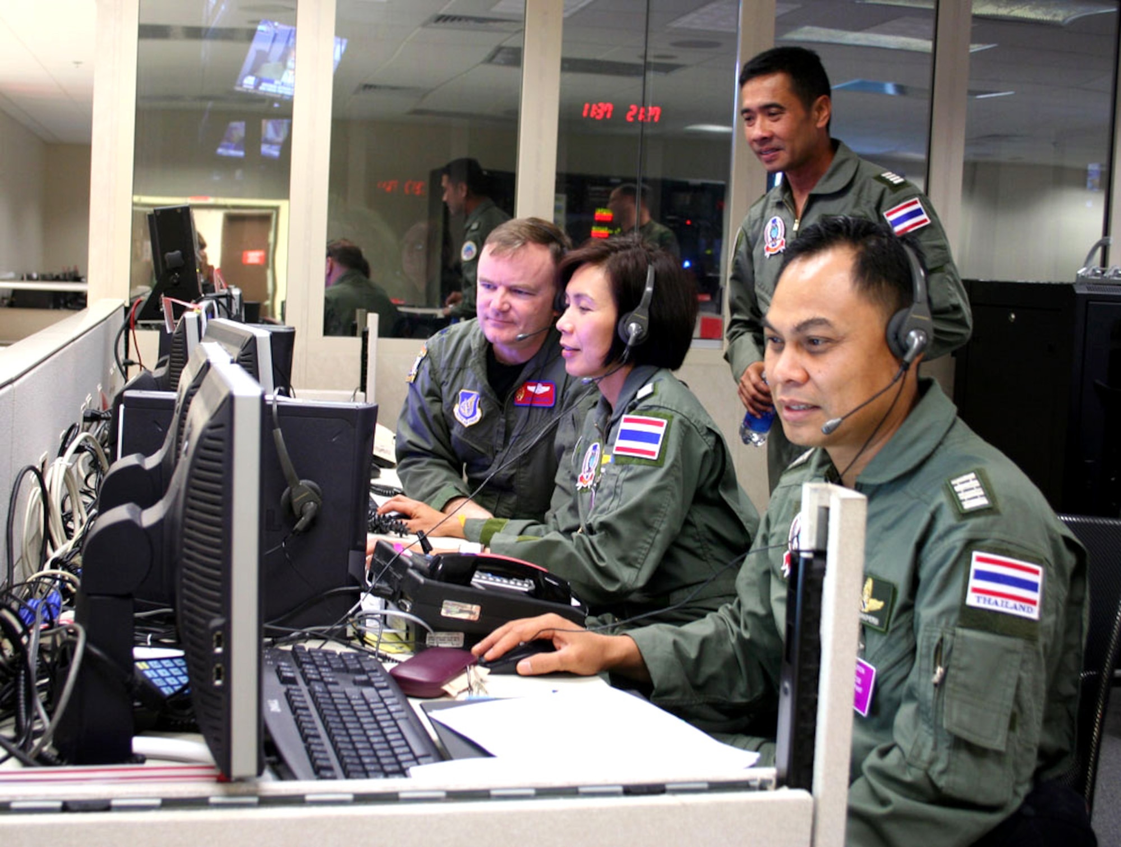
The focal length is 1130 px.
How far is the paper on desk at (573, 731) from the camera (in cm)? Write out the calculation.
Endpoints: (430, 715), (757, 758)
Physical span ~ 32.1 cm
Apparent span = sqrt((757 - 430)**2 + (758 - 715)**2) = 330 px
Distance from the camera = focal length * physical span / apparent span = 1130 * 32.1 / 330 = 109.9 cm
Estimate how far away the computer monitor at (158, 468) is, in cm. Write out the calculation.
Endpoints: (221, 346), (102, 514)
Physical span ~ 19.3 cm
Apparent span = sqrt((221 - 102)**2 + (514 - 346)**2) = 206 px
Distance from the camera = focal length * physical span / apparent span = 1130 * 19.3 / 206 = 105.9 cm
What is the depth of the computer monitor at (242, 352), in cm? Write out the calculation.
Endpoints: (206, 325), (273, 381)
Physical span ~ 11.4 cm
Apparent span = sqrt((273 - 206)**2 + (381 - 325)**2) = 87 px
Distance from the camera = focal length * physical span / apparent span = 1130 * 11.4 / 87 = 148.1 cm
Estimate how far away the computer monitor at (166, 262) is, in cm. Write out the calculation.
Endpoints: (173, 206), (161, 321)
Physical span ~ 29.8 cm
Apparent span = sqrt((173 - 161)**2 + (321 - 206)**2) = 116 px
Distance from the camera = focal length * physical span / apparent span = 1130 * 29.8 / 116 = 290.3 cm
